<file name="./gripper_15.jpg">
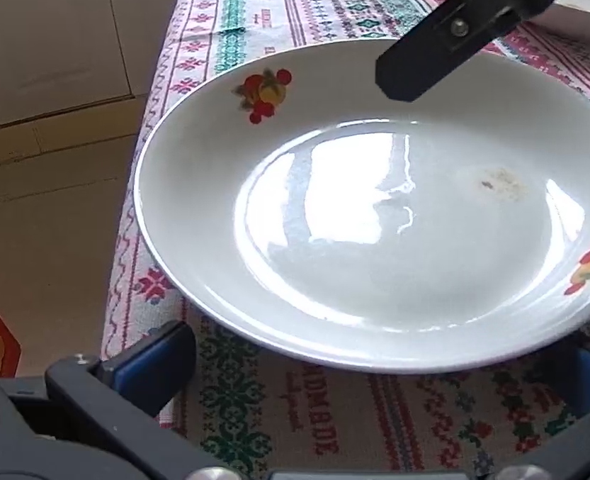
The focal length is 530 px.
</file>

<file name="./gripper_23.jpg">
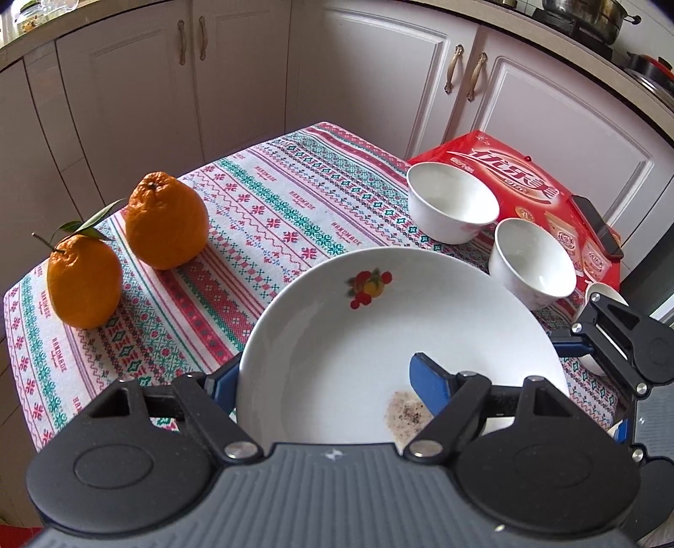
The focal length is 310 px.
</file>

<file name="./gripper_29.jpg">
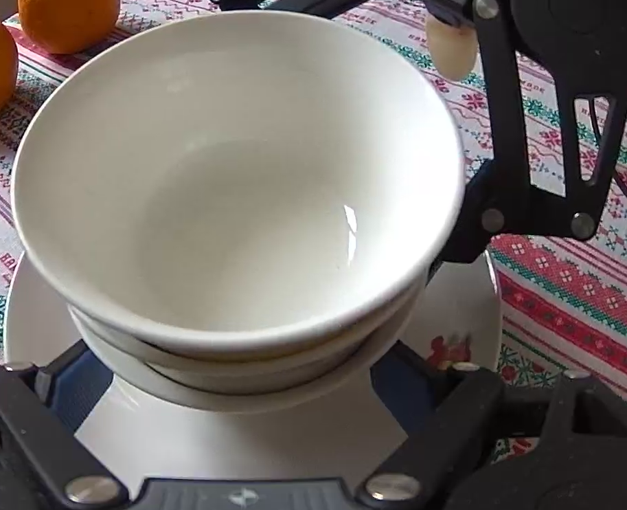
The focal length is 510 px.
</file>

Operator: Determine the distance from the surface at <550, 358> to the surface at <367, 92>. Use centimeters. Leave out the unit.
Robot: 15.0
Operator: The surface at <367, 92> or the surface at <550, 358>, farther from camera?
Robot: surface at <550, 358>
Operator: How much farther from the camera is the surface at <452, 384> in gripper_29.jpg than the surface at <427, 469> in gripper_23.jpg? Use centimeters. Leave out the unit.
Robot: 5.6
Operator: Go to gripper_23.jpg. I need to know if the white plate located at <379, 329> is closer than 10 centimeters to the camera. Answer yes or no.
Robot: no
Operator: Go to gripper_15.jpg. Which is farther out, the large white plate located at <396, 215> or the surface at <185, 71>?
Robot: surface at <185, 71>
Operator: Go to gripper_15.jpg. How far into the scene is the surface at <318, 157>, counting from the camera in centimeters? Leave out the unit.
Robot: 22.0
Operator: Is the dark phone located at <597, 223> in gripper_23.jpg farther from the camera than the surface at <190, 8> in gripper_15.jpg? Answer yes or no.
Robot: yes
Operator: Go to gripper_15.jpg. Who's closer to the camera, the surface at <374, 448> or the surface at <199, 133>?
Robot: surface at <374, 448>
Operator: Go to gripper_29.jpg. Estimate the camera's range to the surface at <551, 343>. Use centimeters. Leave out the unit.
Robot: 21.8
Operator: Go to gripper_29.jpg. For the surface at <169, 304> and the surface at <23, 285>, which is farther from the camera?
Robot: surface at <23, 285>
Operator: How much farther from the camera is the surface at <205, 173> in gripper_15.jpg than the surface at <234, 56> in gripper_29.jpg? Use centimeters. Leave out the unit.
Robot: 5.2
